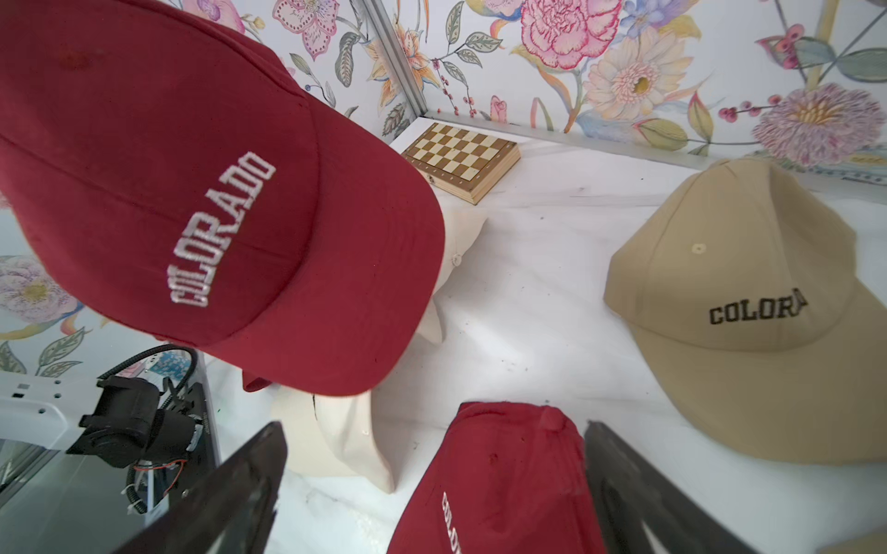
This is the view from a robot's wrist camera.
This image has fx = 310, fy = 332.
<question>If pixel size alone were used to judge real size, would that method overestimate or underestimate the dark red cap at 134,91 relative to the tan cap at 753,316?</question>
<answer>overestimate</answer>
<question>If the tan cap at 753,316 were pushed to the right in the image, would it end up nearer the photo's centre?</question>
<answer>no</answer>
<question>Looking at the front of a transparency of this image, is the dark red cap at 134,91 on the left or right of the tan cap at 753,316?</question>
<answer>left</answer>
<question>If you cut the photo in half but wanted to keep the dark red cap at 134,91, which half would you keep, right or left?</question>
<answer>left</answer>
<question>Which fits the blank to make this true, farther from or closer to: 'the dark red cap at 134,91 is ___ the camera than the tan cap at 753,316'?</question>
<answer>closer to</answer>
